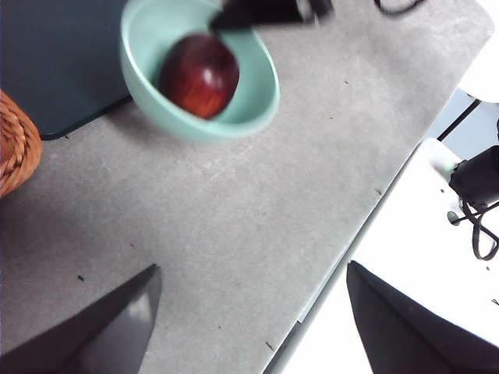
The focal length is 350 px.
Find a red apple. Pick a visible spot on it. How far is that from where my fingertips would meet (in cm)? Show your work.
Where the fingertips would meet: pixel (258, 272), depth ≈ 12.3 cm
Red apple: pixel (199, 70), depth ≈ 27.1 cm
Ahead = object depth - fingertip depth = 27.1 - 12.3 = 14.8 cm
Right of the fingertips ≈ -4.3 cm
Down from the fingertips ≈ -11.9 cm
Distance = √(ahead² + right² + down²) = √(14.8² + (-4.3)² + (-11.9)²) = 19.5 cm
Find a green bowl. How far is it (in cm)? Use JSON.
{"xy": [153, 23], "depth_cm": 28.6}
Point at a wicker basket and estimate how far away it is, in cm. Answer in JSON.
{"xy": [19, 138], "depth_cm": 23.0}
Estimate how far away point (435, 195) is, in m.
0.45
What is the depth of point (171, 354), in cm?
26.9
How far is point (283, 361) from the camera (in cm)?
30.1
